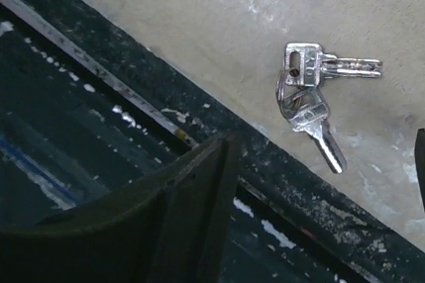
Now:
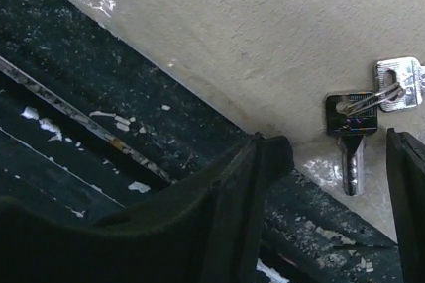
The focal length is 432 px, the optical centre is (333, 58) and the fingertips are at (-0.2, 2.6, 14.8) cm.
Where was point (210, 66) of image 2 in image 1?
[216, 74]
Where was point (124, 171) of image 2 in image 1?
[174, 150]
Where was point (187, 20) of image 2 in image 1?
[196, 40]
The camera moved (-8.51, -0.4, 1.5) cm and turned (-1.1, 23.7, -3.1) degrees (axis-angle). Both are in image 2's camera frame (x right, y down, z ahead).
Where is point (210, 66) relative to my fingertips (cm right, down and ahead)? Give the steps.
Same point in image 1: (216, 74)
Lens distortion: small
Corrected for the turn = (216, 74) rotated by (1.1, -23.7, 3.1) degrees = (-16, 55)
Shift in x = -16 - 210 = -226 px
Pixels from centre = -16 - 333 = -349 px
Depth = (focal length * move right - pixels from centre * move ahead) / shift = (432 * (-8.51) - (-349) * 1.5) / (-226) = (-3676.32 - (-523.5)) / (-226) = -3152.82 / (-226) = 14.0 cm
Right of the camera = (x - centre x) * depth / focal length = (210 - 333) * 14.0 / 432 = -4.0 cm
Down from the camera = (y - centre y) * depth / focal length = (66 - 58) * 14.0 / 432 = 0.3 cm
Offset = (right, down, depth) - fingertips = (-4.0, 0.3, 14.0) - (-0.2, 2.6, 14.8) = (-3.8, -2.3, -0.8) cm
If I closed now, would that point be between the fingertips? no
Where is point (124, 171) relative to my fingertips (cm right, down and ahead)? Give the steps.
Same point in image 1: (174, 150)
Lens distortion: small
Corrected for the turn = (174, 150) rotated by (1.1, -23.7, 3.1) degrees = (-88, 151)
Shift in x = -88 - 124 = -212 px
Pixels from centre = -88 - 333 = -421 px
Depth = (focal length * move right - pixels from centre * move ahead) / shift = (432 * (-8.51) - (-421) * 1.5) / (-212) = (-3676.32 - (-631.5)) / (-212) = -3044.82 / (-212) = 14.4 cm
Right of the camera = (x - centre x) * depth / focal length = (124 - 333) * 14.4 / 432 = -7.0 cm
Down from the camera = (y - centre y) * depth / focal length = (171 - 58) * 14.4 / 432 = 3.8 cm
Offset = (right, down, depth) - fingertips = (-7.0, 3.8, 14.4) - (-0.2, 2.6, 14.8) = (-6.8, 1.2, -0.4) cm
If I closed now, would that point be between the fingertips? no
